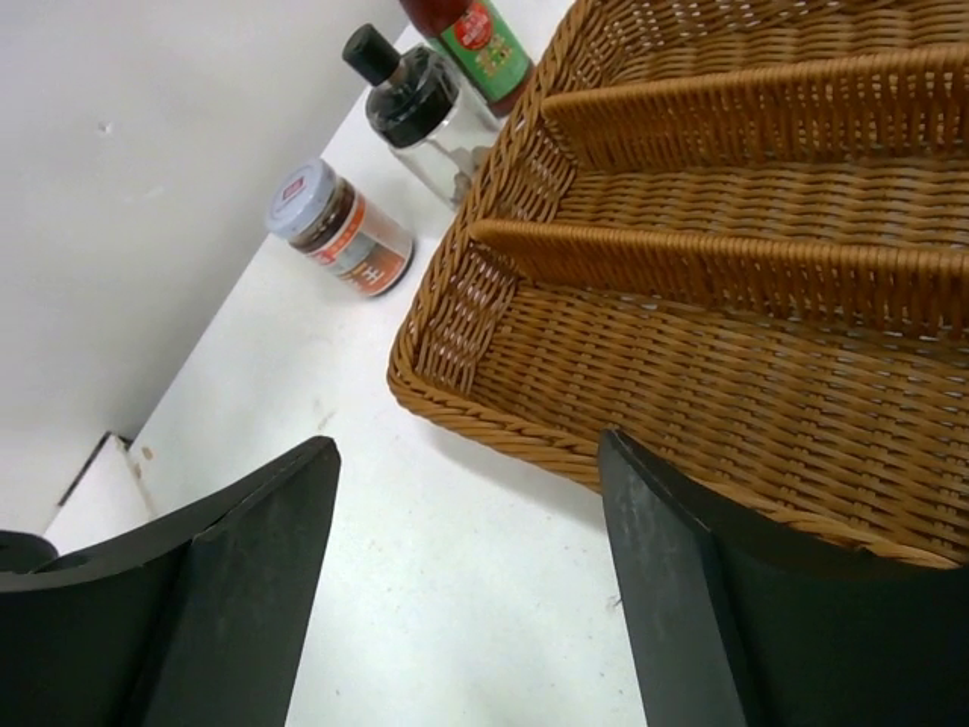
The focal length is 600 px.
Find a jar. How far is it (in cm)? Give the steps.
Pixel: (327, 220)
Edges: (280, 185), (404, 272)
Size in the image = sqrt((404 - 280)^2 + (272 - 185)^2) = 151 px
Real size ≈ 10.6 cm
Distance from the camera = focal length * real size / size in the image = 600 * 10.6 / 151 = 42.1 cm
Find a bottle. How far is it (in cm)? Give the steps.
Pixel: (435, 124)
Edges: (385, 140), (454, 72)
Size in the image = sqrt((454 - 385)^2 + (140 - 72)^2) = 97 px
Real size ≈ 5.6 cm
Distance from the camera = focal length * real size / size in the image = 600 * 5.6 / 97 = 34.6 cm
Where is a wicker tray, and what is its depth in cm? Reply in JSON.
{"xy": [819, 423], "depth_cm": 23.0}
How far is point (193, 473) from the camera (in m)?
0.52
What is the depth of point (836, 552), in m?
0.07
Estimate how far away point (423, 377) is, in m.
0.30
